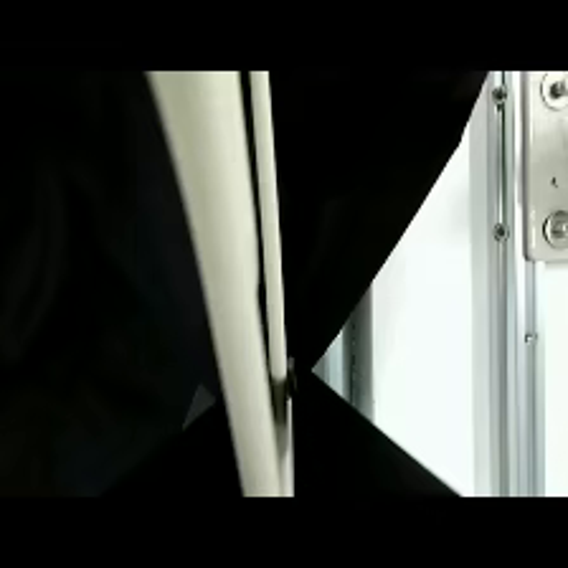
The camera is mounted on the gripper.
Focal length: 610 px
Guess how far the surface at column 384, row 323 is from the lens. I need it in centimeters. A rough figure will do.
Roughly 29 centimeters
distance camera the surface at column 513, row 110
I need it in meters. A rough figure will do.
Roughly 0.30 meters
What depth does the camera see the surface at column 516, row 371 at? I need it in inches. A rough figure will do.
Roughly 12 inches
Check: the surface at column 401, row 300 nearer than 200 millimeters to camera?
No
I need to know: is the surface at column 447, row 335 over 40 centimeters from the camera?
No
